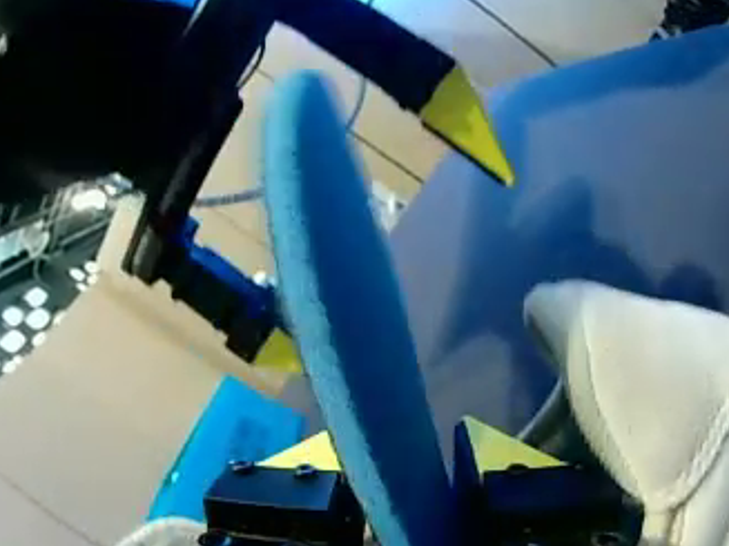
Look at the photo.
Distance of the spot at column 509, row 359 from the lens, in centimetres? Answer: Approx. 30.9 cm
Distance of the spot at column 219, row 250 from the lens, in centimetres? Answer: Approx. 259.6 cm
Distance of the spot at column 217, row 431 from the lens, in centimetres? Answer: Approx. 57.3 cm
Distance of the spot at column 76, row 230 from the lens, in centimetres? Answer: Approx. 504.8 cm
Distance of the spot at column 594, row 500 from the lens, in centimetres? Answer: Approx. 6.7 cm
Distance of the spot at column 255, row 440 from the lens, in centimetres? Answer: Approx. 60.4 cm
